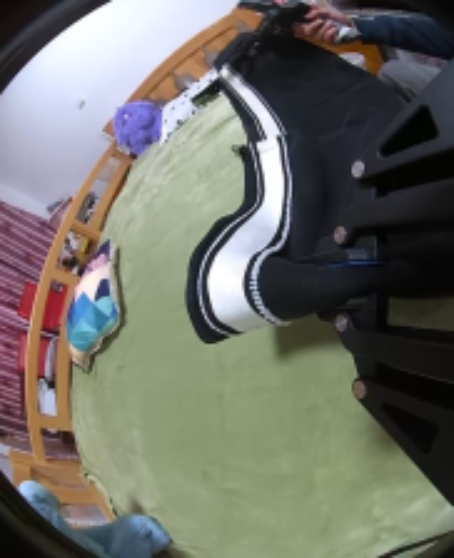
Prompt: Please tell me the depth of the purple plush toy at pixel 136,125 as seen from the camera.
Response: 94.2cm.

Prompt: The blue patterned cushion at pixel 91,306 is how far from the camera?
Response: 44.0cm.

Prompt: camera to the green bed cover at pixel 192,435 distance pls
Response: 23.0cm.

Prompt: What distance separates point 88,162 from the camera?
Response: 128.9cm.

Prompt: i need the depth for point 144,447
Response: 27.9cm.

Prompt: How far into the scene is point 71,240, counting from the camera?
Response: 139.0cm.

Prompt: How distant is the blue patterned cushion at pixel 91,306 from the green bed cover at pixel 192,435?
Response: 40.4cm.

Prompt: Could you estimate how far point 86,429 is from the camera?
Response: 46.4cm.

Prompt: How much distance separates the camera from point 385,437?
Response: 11.1cm.

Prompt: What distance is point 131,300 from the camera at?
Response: 45.3cm.

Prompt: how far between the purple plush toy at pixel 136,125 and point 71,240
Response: 112.1cm.

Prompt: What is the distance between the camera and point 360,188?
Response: 6.6cm.

